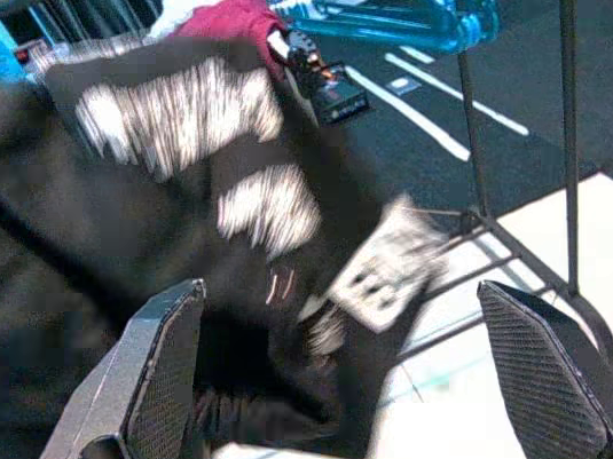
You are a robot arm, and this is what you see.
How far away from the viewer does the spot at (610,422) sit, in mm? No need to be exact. 67 mm or so.
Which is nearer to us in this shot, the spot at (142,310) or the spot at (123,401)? Going with the spot at (123,401).
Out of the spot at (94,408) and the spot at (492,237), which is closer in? The spot at (94,408).
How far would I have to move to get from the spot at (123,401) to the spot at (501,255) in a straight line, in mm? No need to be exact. roughly 1077 mm
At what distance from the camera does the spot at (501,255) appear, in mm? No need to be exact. It's about 1041 mm away.
